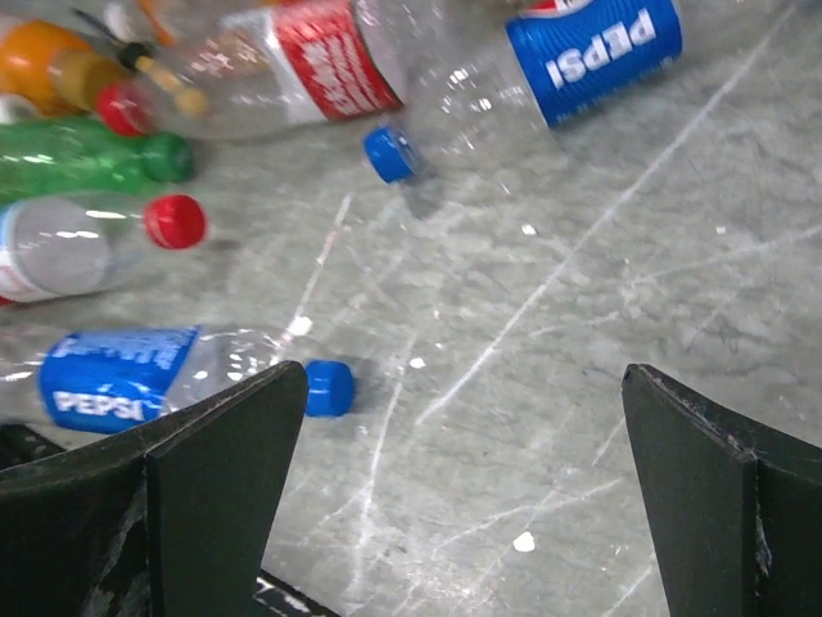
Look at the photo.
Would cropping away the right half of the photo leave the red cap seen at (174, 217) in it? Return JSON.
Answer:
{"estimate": "yes"}
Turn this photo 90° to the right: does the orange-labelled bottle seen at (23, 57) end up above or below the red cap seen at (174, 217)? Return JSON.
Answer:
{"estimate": "above"}
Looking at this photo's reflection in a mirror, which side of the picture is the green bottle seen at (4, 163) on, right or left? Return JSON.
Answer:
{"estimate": "right"}
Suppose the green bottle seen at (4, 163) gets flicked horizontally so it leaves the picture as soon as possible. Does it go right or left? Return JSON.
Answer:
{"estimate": "left"}
